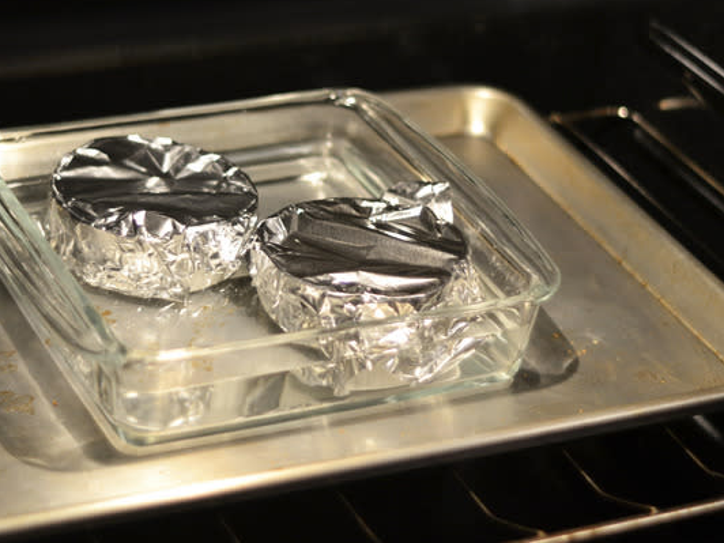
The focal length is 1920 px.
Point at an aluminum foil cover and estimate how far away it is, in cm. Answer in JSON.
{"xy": [370, 283], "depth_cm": 87.3}
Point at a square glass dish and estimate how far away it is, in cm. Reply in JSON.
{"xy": [229, 319], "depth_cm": 90.6}
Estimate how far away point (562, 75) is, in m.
1.208
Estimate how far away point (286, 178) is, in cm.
102.7
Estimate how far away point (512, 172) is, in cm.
108.7
